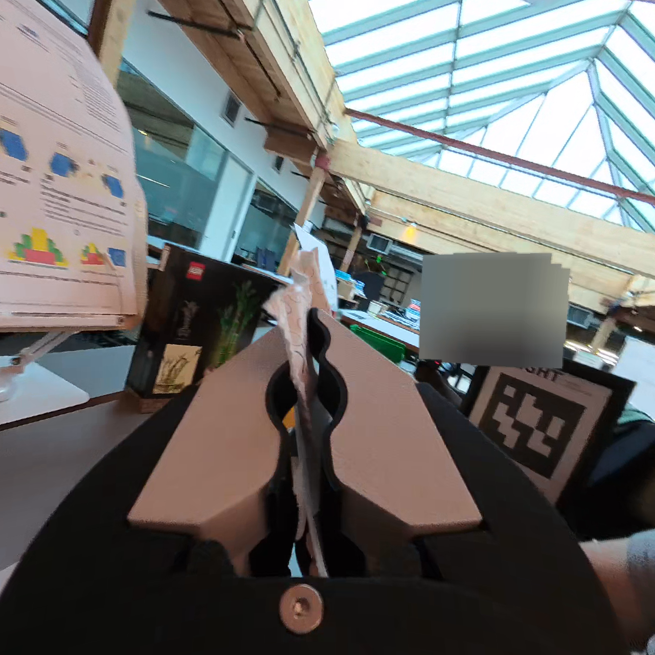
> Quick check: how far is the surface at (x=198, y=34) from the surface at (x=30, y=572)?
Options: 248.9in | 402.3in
248.9in
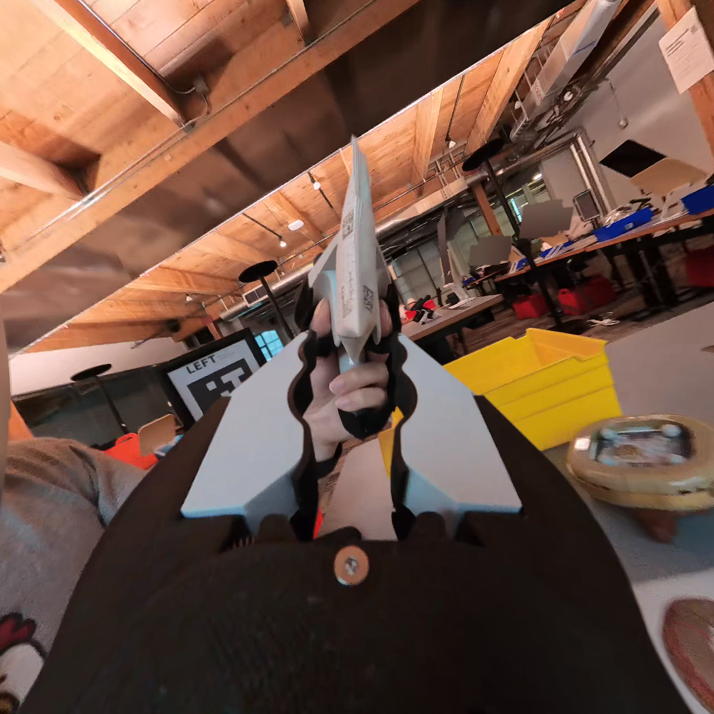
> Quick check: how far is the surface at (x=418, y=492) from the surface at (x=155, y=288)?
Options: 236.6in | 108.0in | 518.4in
236.6in
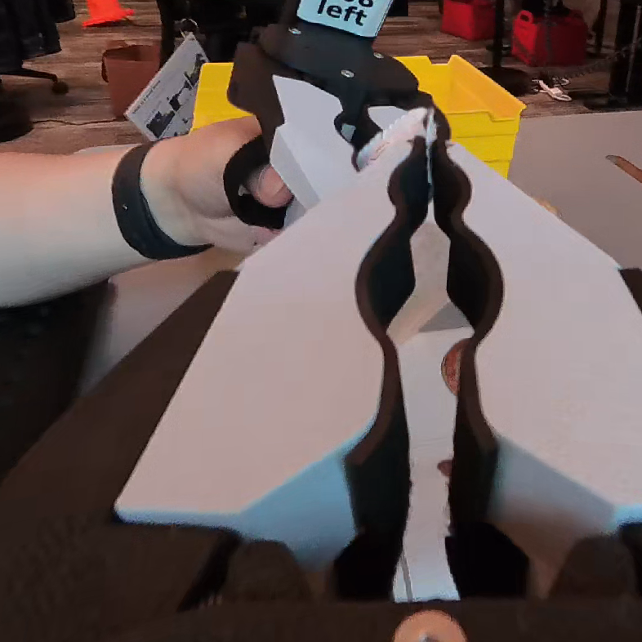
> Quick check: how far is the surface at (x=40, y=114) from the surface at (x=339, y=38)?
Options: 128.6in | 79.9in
128.6in
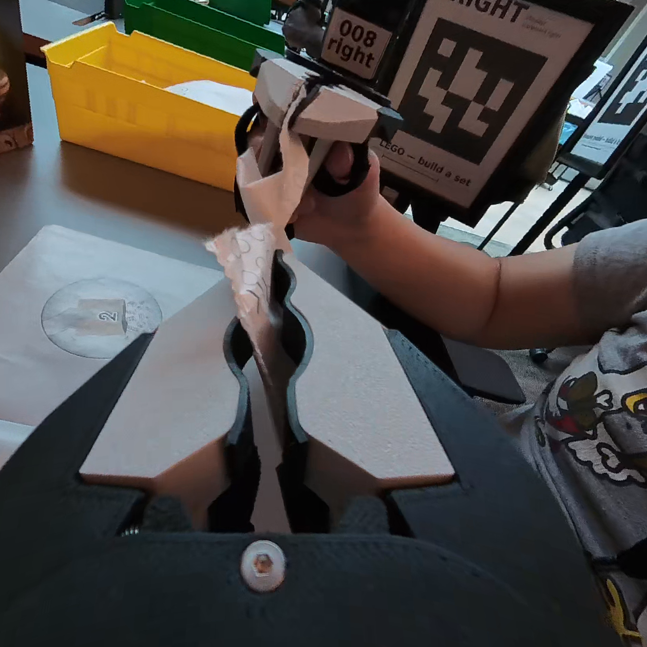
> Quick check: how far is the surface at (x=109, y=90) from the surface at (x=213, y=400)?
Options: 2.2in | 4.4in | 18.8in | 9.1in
18.8in
